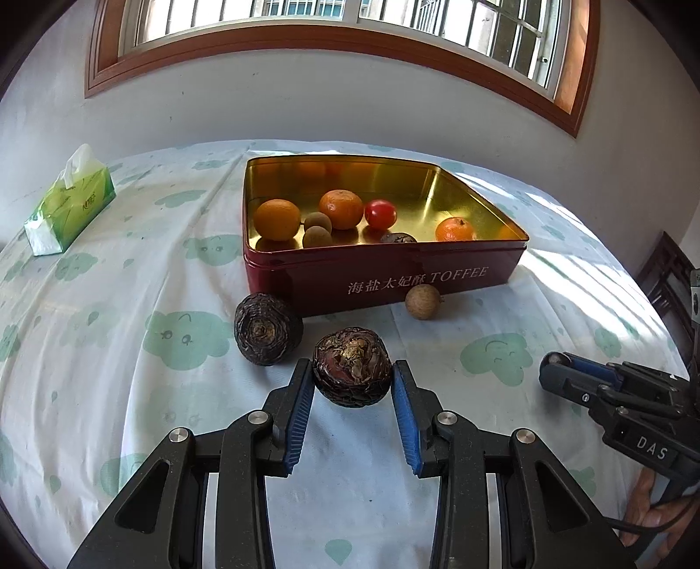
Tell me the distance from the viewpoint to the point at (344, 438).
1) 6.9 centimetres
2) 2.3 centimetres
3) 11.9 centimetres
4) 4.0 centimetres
3) 11.9 centimetres
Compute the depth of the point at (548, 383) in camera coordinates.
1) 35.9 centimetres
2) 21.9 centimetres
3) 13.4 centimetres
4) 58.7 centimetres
3) 13.4 centimetres
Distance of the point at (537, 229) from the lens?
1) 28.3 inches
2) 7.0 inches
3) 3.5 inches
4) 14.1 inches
4) 14.1 inches
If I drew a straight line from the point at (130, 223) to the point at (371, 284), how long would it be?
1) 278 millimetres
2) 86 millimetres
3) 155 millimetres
1) 278 millimetres
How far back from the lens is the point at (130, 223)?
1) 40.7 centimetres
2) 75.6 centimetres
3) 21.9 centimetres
3) 21.9 centimetres
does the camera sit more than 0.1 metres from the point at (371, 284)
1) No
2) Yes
2) Yes
